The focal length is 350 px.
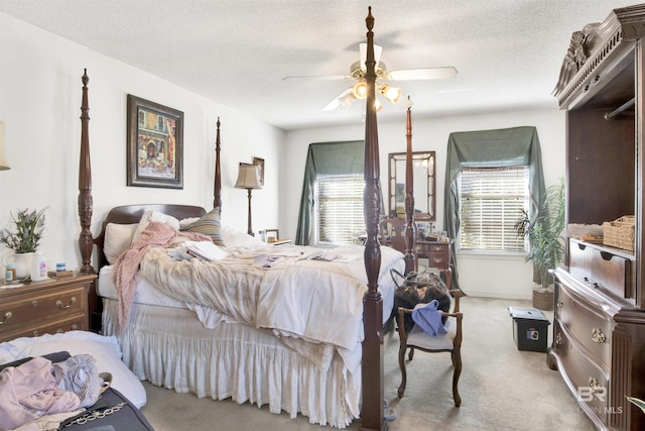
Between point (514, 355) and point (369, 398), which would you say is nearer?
point (369, 398)

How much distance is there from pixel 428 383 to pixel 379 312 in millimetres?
1042

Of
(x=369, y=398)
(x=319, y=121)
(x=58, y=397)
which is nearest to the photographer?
(x=58, y=397)

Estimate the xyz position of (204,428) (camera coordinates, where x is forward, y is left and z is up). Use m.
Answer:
(2.06, 0.70, -1.26)

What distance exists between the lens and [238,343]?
2.28 m

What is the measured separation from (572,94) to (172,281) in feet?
9.78

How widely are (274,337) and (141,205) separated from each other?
2.05 m

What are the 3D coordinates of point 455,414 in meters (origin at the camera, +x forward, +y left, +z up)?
(2.18, -0.83, -1.24)

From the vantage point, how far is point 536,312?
3242 mm

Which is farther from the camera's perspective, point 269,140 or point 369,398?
point 269,140

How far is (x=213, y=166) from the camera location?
4410 millimetres

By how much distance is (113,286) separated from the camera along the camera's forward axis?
8.73 feet

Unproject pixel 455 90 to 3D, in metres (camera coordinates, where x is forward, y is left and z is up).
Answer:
(3.99, -1.52, 1.43)

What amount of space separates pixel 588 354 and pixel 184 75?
3978 mm

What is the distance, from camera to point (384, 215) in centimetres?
545

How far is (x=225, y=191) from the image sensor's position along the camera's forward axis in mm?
4637

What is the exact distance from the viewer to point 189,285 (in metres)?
2.37

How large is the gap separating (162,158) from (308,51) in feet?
6.15

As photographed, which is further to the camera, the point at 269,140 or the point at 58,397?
the point at 269,140

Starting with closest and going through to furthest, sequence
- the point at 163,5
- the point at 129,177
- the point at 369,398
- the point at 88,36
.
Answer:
1. the point at 369,398
2. the point at 163,5
3. the point at 88,36
4. the point at 129,177

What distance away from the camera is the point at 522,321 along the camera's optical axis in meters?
3.12

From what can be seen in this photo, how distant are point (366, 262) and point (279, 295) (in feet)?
1.88

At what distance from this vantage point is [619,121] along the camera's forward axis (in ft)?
7.72
